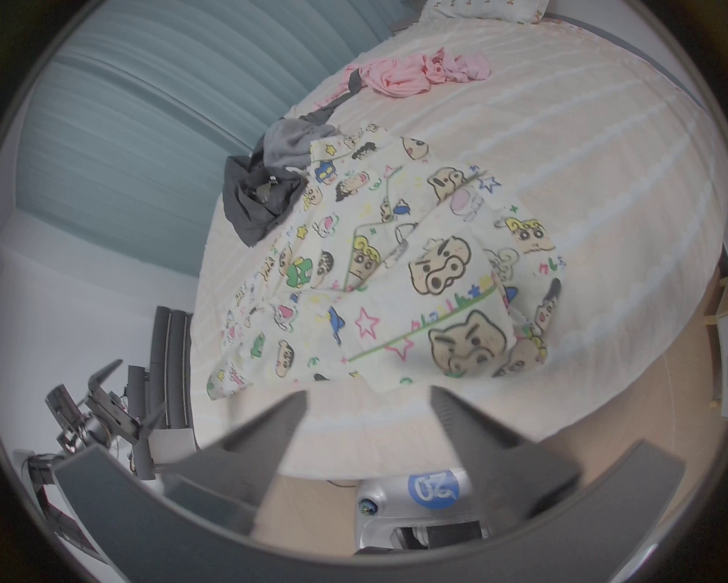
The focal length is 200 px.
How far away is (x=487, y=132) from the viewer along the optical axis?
7.25 inches

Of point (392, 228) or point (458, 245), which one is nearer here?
point (458, 245)

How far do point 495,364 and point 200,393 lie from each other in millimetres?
760

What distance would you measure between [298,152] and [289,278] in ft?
0.85

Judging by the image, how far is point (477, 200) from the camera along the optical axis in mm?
173

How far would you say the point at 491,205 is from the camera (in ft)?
0.54

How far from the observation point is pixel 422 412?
6.07 inches

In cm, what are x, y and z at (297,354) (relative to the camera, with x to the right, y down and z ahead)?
(-8.4, 8.0, 23.8)

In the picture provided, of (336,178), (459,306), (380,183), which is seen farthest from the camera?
(336,178)

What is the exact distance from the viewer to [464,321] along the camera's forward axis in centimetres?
12.6

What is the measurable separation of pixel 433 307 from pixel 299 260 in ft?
0.73

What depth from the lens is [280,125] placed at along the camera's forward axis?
34.7 cm

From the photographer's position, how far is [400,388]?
0.558 ft

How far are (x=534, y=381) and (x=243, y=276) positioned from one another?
21.22 inches

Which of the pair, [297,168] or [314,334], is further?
[297,168]

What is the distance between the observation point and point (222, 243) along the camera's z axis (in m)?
0.65

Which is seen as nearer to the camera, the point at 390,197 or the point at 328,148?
the point at 390,197

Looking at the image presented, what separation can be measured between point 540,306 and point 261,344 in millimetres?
325

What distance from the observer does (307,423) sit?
21.8 cm

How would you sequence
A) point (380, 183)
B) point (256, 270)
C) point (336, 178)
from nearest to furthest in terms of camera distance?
point (380, 183) → point (336, 178) → point (256, 270)

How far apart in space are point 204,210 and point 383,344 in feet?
6.71

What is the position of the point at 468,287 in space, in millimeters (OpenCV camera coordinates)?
(74, -3, 128)

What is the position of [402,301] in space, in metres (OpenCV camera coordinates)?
(0.032, 0.007, 0.156)
